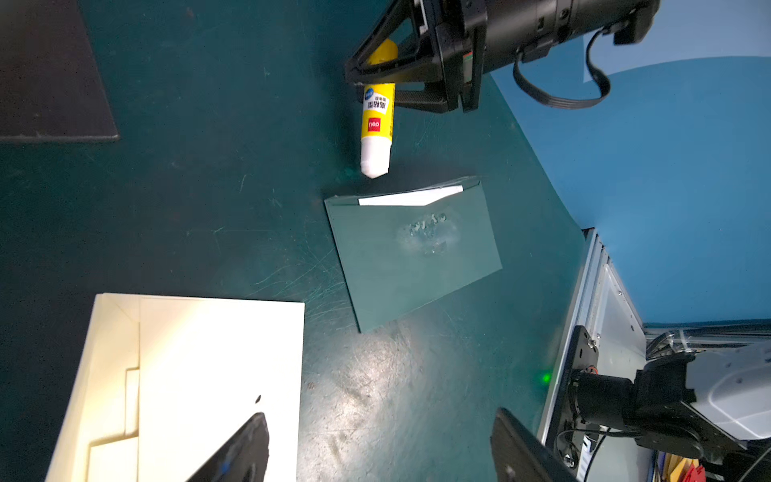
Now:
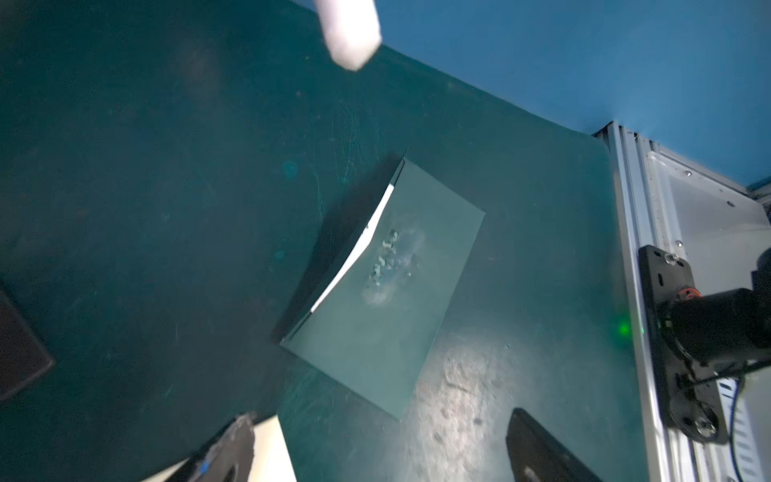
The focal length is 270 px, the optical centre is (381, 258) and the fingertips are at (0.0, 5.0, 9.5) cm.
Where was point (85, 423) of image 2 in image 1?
[127, 214]
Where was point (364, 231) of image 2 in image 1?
[423, 192]
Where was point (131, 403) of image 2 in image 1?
[179, 220]
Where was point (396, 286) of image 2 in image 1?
[421, 249]
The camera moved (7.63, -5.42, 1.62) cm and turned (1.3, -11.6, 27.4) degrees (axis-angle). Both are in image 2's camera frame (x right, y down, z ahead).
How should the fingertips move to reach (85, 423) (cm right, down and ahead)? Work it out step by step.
In image 1: (127, 214)
Lens distortion: small
Corrected for the turn = (127, 214) rotated by (-1.3, 11.6, -27.4) degrees = (221, 318)
Shift in x = 221 - 85 = 136 px
Pixels from centre = 221 - 381 = -160 px
Depth = (focal length * move right - pixels from centre * move ahead) / shift = (270 * 7.63 - (-160) * 1.62) / 136 = (2060.1 - (-259.2)) / 136 = 2319.3 / 136 = 17.1 cm
Right of the camera: about -18.9 cm
Down from the camera: about 9.7 cm
From the fingertips = (right, down, depth) - fingertips = (-18.9, 9.7, 17.1) - (0.0, 5.0, 9.5) = (-18.9, 4.7, 7.6) cm
Between the fingers? no
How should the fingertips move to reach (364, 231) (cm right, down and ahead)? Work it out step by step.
In image 1: (423, 192)
Lens distortion: small
Corrected for the turn = (423, 192) rotated by (-1.3, 11.6, -27.4) degrees = (443, 170)
Shift in x = 443 - 364 = 79 px
Pixels from centre = 443 - 381 = 62 px
Depth = (focal length * move right - pixels from centre * move ahead) / shift = (270 * 7.63 - 62 * 1.62) / 79 = (2060.1 - 100.44) / 79 = 1959.66 / 79 = 24.8 cm
Right of the camera: about -1.5 cm
Down from the camera: about -2.3 cm
From the fingertips = (right, down, depth) - fingertips = (-1.5, -2.3, 24.8) - (0.0, 5.0, 9.5) = (-1.5, -7.3, 15.3) cm
Between the fingers? no
